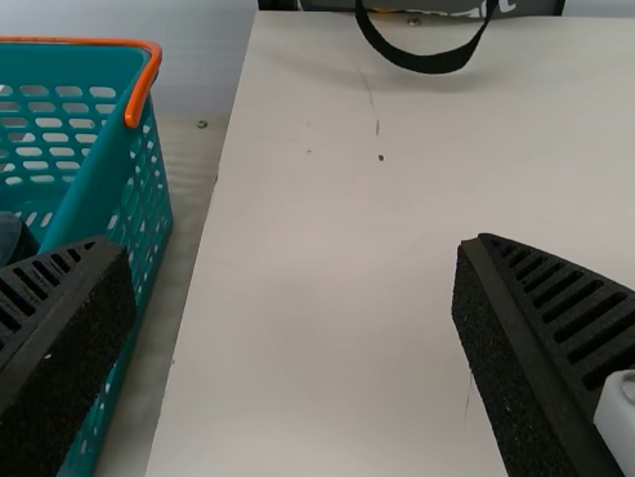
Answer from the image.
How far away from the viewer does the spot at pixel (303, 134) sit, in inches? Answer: 16.4 in.
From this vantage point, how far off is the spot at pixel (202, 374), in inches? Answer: 11.7 in.
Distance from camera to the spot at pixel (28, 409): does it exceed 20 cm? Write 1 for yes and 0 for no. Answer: 0
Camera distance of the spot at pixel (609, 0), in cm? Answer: 69.3 cm.
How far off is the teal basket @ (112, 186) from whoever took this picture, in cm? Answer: 34.9 cm.
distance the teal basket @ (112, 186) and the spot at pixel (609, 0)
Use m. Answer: 0.731 m.
